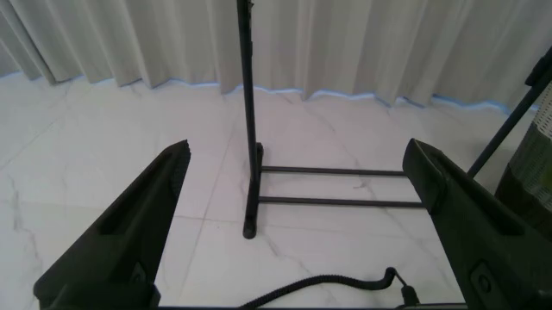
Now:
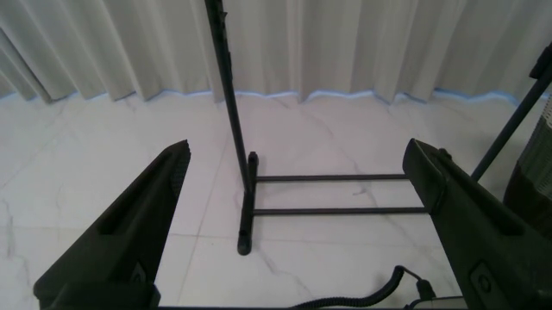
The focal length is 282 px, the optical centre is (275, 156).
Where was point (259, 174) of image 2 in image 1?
[264, 164]
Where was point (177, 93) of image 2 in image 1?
[183, 83]
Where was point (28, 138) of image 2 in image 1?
[33, 117]
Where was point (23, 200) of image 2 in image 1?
[28, 177]
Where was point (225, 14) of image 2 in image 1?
[252, 5]
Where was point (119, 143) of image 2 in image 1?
[125, 127]
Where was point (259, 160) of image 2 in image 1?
[264, 151]
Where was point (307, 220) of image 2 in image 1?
[310, 209]
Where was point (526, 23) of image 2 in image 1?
[521, 38]
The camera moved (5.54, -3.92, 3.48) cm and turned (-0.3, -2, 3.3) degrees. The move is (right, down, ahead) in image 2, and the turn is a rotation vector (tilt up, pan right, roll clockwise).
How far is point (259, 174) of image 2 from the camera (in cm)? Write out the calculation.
Match in image 1: (264, 164)
Lens distortion: small
With the camera's turn undone = (264, 164) rotated by (0.3, 2, -3.3) degrees = (274, 163)
Shift in x = 274 - 259 = 15 px
Pixels from centre = 274 - 275 = -1 px
Depth = (focal length * move right - pixels from centre * move ahead) / shift = (282 * 5.54 - (-1) * 3.48) / 15 = (1562.28 - (-3.48)) / 15 = 1565.76 / 15 = 104.4 cm
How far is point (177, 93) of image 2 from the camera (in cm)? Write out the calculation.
Match in image 1: (183, 83)
Lens distortion: small
With the camera's turn undone = (183, 83) rotated by (0.3, 2, -3.3) degrees = (190, 87)
Shift in x = 190 - 177 = 13 px
Pixels from centre = 190 - 275 = -85 px
Depth = (focal length * move right - pixels from centre * move ahead) / shift = (282 * 5.54 - (-85) * 3.48) / 13 = (1562.28 - (-295.8)) / 13 = 1858.08 / 13 = 142.9 cm
